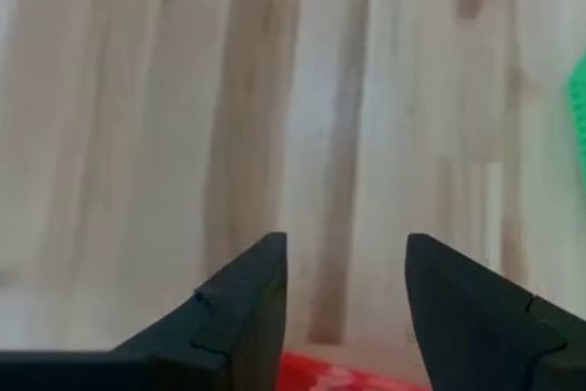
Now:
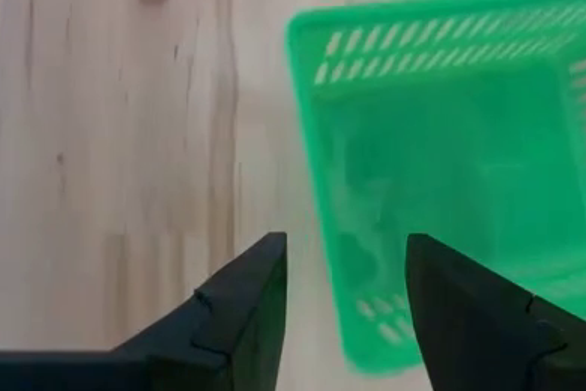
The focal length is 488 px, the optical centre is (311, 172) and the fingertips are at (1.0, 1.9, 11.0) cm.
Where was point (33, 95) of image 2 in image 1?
[396, 68]
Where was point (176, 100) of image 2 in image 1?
[484, 78]
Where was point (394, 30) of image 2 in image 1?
out of view
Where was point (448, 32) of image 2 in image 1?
out of view
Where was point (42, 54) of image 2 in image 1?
[402, 44]
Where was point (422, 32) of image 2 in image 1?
out of view
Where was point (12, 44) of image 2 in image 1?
[384, 37]
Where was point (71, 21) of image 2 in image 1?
[418, 25]
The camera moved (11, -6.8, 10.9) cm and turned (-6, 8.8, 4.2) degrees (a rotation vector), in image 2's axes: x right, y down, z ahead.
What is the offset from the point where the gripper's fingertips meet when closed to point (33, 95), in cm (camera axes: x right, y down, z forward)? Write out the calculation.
In image 1: (396, 68)
Lens distortion: small
Corrected for the turn = (396, 68) rotated by (6, -8.8, -4.2) degrees = (312, 12)
Parallax in x = 312 − 33 = 279 px
Pixels from centre = 312 − 311 = 1 px
Depth = (focal length × move right − pixels from centre × move ahead) / parallax = (488 × 11 − 1 × 10.9) / 279 = (5368 − 10.9) / 279 = 5357.1 / 279 = 19.2 cm
Right of the camera = (x − centre x) × depth / focal length = (33 − 311) × 19.2 / 488 = -10.9 cm
Down from the camera = (y − centre y) × depth / focal length = (95 − 172) × 19.2 / 488 = -3.0 cm
From the fingertips = (right, down, depth) − fingertips = (-10.9, -3.0, 19.2) − (1.0, 1.9, 11.0) = (-11.9, -4.9, 8.2) cm
Is that point where the fingertips would close? no
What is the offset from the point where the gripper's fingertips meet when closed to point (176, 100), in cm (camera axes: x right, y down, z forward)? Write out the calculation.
In image 1: (484, 78)
Lens distortion: small
Corrected for the turn = (484, 78) rotated by (6, -8.8, -4.2) degrees = (398, 19)
Parallax in x = 398 − 176 = 222 px
Pixels from centre = 398 − 311 = 87 px
Depth = (focal length × move right − pixels from centre × move ahead) / parallax = (488 × 11 − 87 × 10.9) / 222 = (5368 − 948.3) / 222 = 4419.7 / 222 = 19.9 cm
Right of the camera = (x − centre x) × depth / focal length = (176 − 311) × 19.9 / 488 = -5.5 cm
Down from the camera = (y − centre y) × depth / focal length = (100 − 172) × 19.9 / 488 = -2.9 cm
From the fingertips = (right, down, depth) − fingertips = (-5.5, -2.9, 19.9) − (1.0, 1.9, 11.0) = (-6.5, -4.8, 8.9) cm
Is that point where the fingertips would close? no
